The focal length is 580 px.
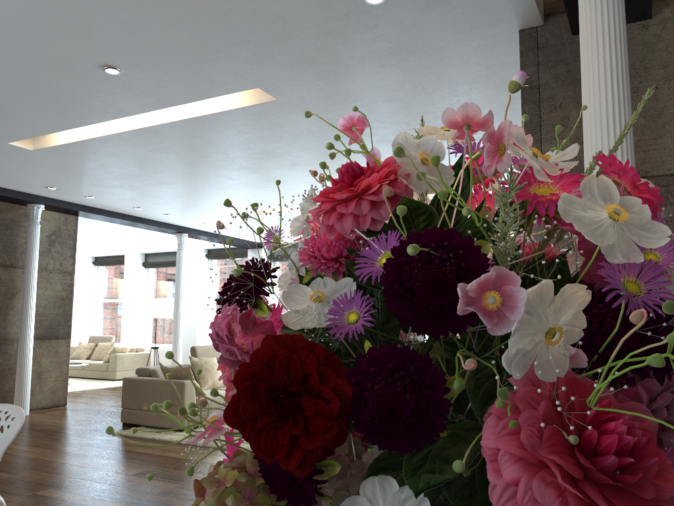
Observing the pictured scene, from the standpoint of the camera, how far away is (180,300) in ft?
34.9

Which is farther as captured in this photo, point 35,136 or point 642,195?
point 35,136

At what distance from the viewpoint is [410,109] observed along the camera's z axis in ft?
15.7

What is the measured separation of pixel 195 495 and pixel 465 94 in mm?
4332

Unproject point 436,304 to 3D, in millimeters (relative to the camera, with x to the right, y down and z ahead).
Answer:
(65, 33, 381)

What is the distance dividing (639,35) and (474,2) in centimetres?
90

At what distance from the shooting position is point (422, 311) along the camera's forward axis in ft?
1.29

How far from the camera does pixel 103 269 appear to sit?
15606 millimetres

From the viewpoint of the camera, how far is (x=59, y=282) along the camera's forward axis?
28.9ft

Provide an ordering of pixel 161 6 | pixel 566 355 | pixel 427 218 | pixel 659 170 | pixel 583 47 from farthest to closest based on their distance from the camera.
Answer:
pixel 161 6, pixel 659 170, pixel 583 47, pixel 427 218, pixel 566 355

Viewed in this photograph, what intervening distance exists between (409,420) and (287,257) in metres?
12.4

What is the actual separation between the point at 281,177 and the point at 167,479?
3646 mm

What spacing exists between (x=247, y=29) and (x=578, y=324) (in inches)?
137

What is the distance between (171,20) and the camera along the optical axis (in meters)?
3.39

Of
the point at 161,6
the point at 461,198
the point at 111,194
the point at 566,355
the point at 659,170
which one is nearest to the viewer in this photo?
the point at 566,355

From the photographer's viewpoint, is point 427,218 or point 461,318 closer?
point 461,318

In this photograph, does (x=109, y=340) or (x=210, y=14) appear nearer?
(x=210, y=14)

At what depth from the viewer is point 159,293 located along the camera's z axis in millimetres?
14574

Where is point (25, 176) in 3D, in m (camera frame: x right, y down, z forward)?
(-3.76, -0.92, 7.04)

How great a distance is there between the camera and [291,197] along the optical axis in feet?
26.6

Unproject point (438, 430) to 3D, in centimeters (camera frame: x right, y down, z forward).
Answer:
(7, 12, 39)

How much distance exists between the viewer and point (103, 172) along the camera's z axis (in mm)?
6825

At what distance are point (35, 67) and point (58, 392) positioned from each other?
6.11m
